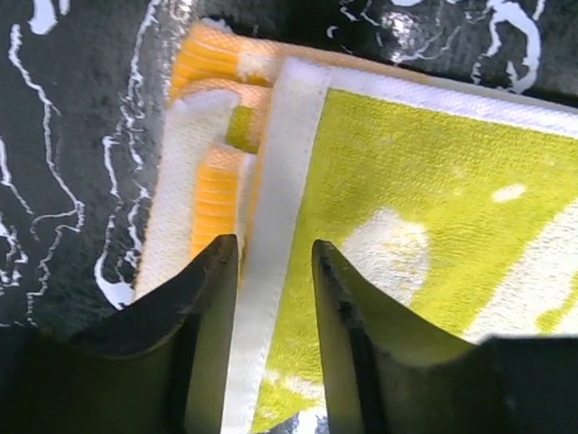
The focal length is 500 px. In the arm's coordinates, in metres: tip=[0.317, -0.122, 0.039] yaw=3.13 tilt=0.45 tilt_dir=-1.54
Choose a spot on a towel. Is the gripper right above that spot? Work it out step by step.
Towel: at (503, 211)
Where the gripper would land: (275, 240)
Gap right in the image ≈ 0.072 m
Gap up in the image ≈ 0.009 m
Image right, in the arm's axes = (cos(yaw), sin(yaw)) = (cos(3.13), sin(3.13)) = (-1.000, 0.012)
Image up, in the arm's axes = (-sin(yaw), cos(yaw)) = (-0.012, -1.000)
Move = gap right × image right + gap up × image up = 0.072 × (-1.000, 0.012) + 0.009 × (-0.012, -1.000) = (-0.072, -0.008) m
Goal = tip + move = (0.317, -0.122) + (-0.072, -0.008) = (0.245, -0.130) m
Distance to move = √((-0.072)² + (-0.008)²) = 0.072 m
Lined up (within 0.02 m)? 0.072 ≥ 0.02, so no
